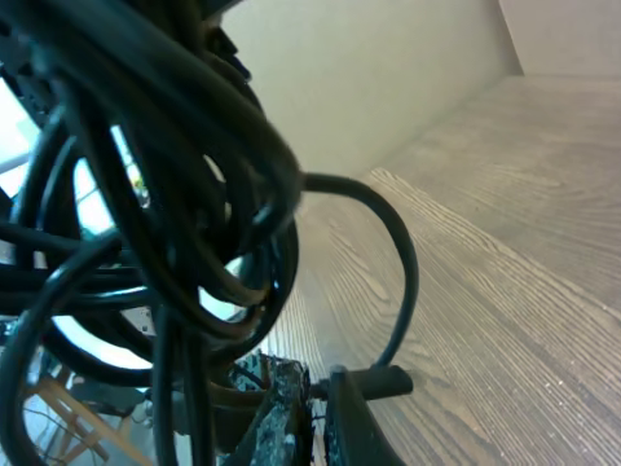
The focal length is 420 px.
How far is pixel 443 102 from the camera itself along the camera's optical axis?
3.244 ft

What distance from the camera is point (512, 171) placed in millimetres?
646

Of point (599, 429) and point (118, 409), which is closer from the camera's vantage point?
point (599, 429)

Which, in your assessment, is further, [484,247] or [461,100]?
[461,100]

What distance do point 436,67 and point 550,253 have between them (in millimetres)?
633

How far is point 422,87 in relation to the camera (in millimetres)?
969

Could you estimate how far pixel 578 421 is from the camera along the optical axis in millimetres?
321

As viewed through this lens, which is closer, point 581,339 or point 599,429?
point 599,429

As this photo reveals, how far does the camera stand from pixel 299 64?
909 mm

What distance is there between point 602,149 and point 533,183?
0.098 m

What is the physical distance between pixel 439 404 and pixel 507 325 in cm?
11.0

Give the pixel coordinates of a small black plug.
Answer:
(370, 383)

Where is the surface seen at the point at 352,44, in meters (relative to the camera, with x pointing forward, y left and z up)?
(0.913, -0.093, 0.412)

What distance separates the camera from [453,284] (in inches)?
20.67

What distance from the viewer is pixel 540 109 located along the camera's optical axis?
758 mm

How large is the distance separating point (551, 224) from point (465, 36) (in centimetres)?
62.1

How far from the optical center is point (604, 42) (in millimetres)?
680

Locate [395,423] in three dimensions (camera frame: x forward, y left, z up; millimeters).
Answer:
(417, -85, -191)
